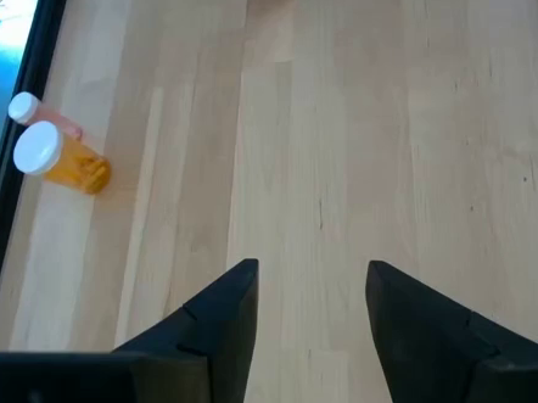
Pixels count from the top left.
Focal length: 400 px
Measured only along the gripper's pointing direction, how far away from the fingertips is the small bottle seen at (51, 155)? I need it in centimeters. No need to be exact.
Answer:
21 centimetres.
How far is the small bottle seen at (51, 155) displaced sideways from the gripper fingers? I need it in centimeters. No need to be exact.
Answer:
Left: 19 centimetres.
